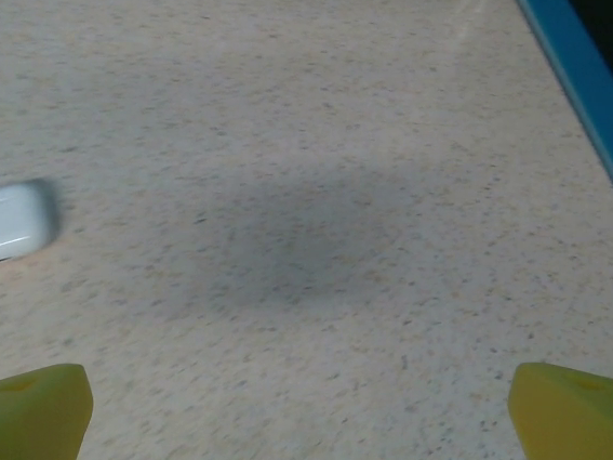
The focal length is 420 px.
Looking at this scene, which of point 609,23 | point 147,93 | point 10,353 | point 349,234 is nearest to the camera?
point 10,353

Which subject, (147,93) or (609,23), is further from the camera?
(609,23)

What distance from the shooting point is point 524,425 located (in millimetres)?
91

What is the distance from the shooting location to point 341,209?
0.288 meters

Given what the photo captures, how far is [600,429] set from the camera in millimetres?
69

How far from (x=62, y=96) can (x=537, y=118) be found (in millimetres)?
367

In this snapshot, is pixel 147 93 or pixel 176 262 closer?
pixel 176 262

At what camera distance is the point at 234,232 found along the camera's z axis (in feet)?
0.884

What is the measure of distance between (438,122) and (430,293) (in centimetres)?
14.0

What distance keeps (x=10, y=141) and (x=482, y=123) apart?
0.344 meters

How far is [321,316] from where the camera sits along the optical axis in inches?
10.03

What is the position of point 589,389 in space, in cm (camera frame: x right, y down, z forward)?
(5.1, 2.9, 7.8)

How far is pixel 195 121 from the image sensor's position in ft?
0.985

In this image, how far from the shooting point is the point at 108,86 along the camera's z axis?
302mm

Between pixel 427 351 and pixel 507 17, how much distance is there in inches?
12.88

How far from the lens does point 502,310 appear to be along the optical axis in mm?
274

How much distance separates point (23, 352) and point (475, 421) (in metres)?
0.254

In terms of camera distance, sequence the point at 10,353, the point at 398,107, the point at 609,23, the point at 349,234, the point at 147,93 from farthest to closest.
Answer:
the point at 609,23 → the point at 398,107 → the point at 147,93 → the point at 349,234 → the point at 10,353

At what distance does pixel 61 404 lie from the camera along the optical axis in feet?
0.271

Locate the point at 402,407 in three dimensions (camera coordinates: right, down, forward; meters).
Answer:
(0.054, 0.100, 0.240)

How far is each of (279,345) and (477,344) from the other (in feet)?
0.399

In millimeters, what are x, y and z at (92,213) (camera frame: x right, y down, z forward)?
(-134, -10, 260)

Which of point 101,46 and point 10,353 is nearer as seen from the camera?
point 10,353
